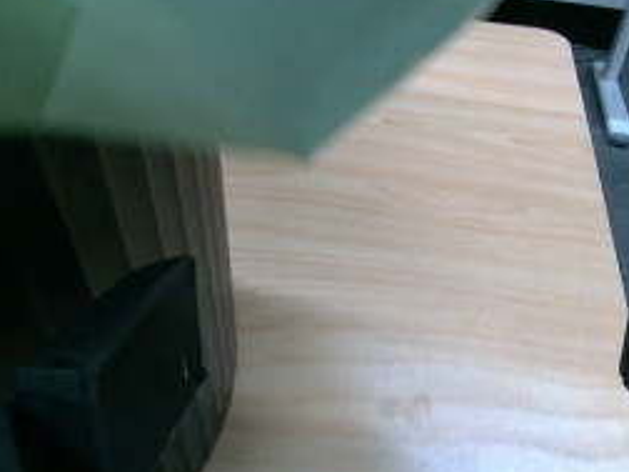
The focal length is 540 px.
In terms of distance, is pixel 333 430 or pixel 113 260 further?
pixel 333 430

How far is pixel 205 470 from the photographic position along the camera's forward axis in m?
0.169

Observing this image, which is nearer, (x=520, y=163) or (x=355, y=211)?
(x=355, y=211)

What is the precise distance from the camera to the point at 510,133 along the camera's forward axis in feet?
1.009

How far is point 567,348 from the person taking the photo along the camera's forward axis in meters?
0.199

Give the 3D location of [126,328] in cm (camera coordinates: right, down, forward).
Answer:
(-2.3, 1.2, 7.0)

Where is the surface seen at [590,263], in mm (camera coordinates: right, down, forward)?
(123, 12, 231)

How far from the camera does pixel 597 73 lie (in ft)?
5.383

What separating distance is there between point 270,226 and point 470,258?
3.58 inches

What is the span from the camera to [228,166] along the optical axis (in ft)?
0.935

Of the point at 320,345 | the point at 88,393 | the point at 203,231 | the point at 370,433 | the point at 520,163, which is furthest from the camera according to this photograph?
the point at 520,163

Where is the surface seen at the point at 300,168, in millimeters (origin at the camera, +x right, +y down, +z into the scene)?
(-6, -35, 284)

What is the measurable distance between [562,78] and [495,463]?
0.285m

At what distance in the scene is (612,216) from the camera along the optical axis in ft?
3.967

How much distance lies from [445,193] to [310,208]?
6.8cm

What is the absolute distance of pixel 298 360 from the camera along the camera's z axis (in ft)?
0.649

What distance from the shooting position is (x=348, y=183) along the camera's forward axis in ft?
0.900

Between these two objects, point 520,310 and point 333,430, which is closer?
point 333,430

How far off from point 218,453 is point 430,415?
0.070m

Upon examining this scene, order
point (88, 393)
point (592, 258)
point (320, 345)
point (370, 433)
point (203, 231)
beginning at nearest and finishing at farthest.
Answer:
point (88, 393) < point (203, 231) < point (370, 433) < point (320, 345) < point (592, 258)

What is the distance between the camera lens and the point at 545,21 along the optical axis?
1821mm

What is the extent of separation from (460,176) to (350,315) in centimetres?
11.0
